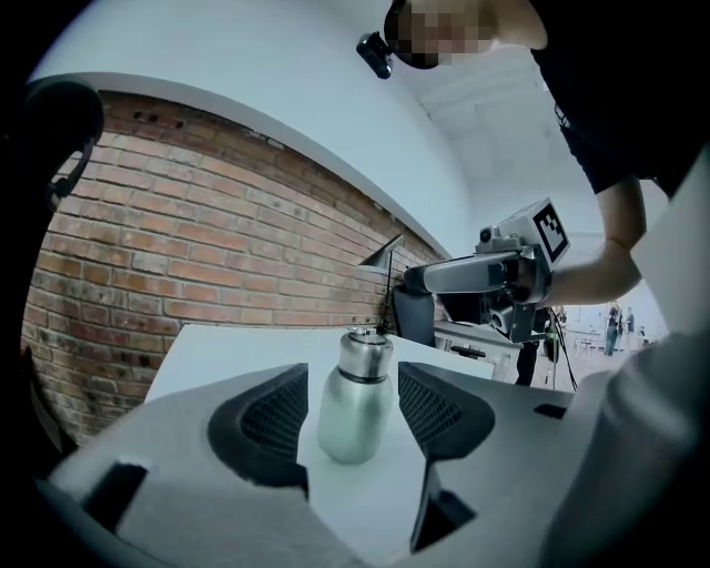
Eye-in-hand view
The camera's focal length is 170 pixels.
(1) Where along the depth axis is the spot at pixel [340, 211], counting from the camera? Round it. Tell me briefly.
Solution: The estimated depth of the spot at pixel [340, 211] from the camera is 0.74 meters.
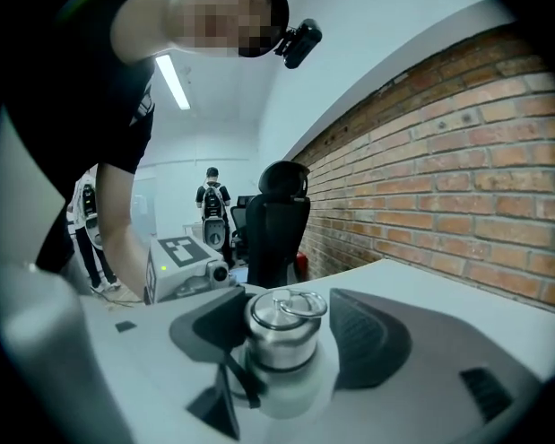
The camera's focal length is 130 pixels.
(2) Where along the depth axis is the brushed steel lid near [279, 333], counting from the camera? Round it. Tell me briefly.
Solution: The estimated depth of the brushed steel lid near [279, 333] from the camera is 0.07 meters.
